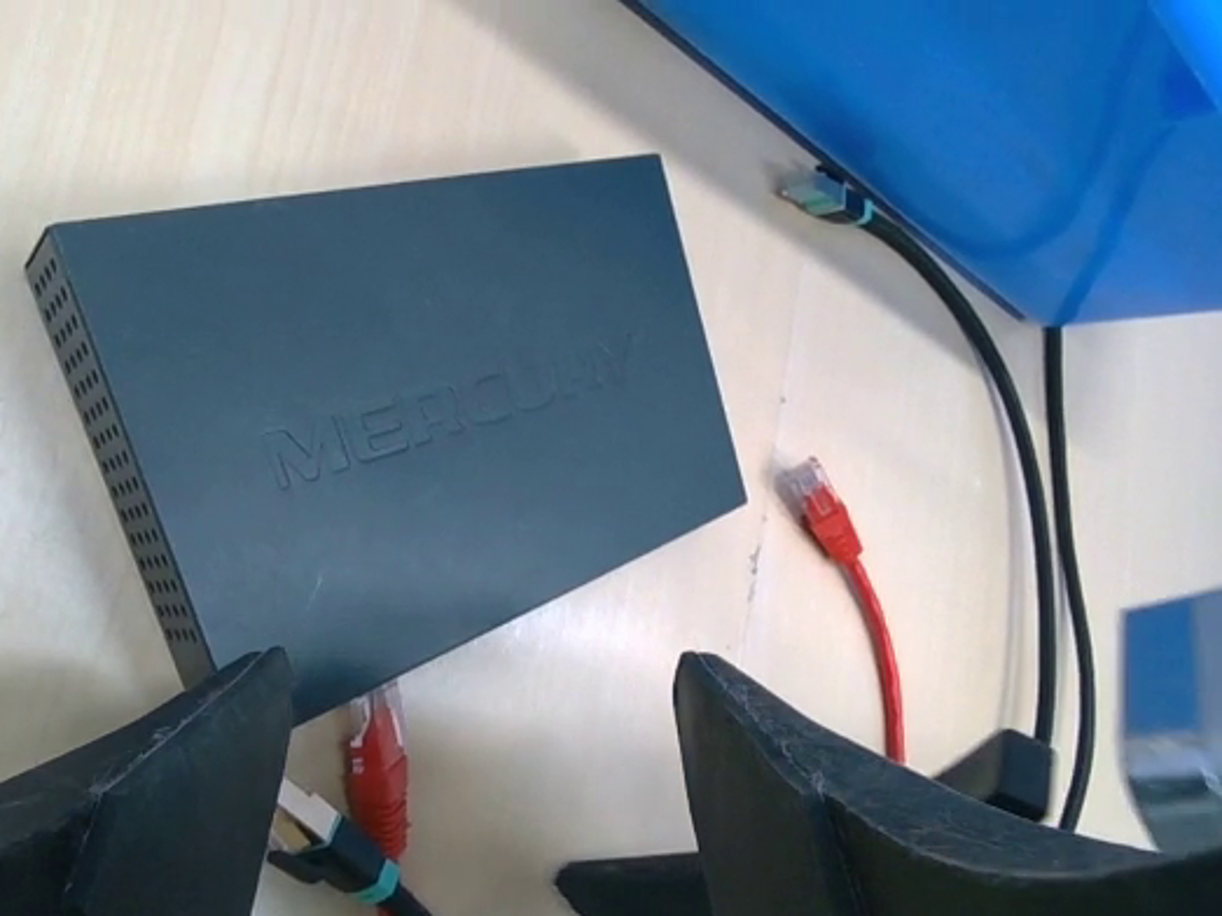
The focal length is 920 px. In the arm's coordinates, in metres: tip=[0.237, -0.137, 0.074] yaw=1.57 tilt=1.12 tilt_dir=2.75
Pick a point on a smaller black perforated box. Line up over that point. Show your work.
Smaller black perforated box: pixel (384, 414)
Going straight down, the gripper lands at: (360, 672)
Gap right in the image ≈ 0.004 m
Gap up in the image ≈ 0.052 m
Image right, in the arm's axes = (cos(yaw), sin(yaw)) = (cos(1.57), sin(1.57)) = (0.001, 1.000)
Image up, in the arm's axes = (-sin(yaw), cos(yaw)) = (-1.000, 0.001)
Move = gap right * image right + gap up * image up = 0.004 * (0.001, 1.000) + 0.052 * (-1.000, 0.001) = (-0.052, 0.004) m
Goal = tip + move = (0.237, -0.137) + (-0.052, 0.004) = (0.185, -0.133) m
Distance to move = sqrt((-0.052)^2 + 0.004^2) = 0.052 m
Lined up to begin with (within 0.02 m)? 0.052 >= 0.02, so no
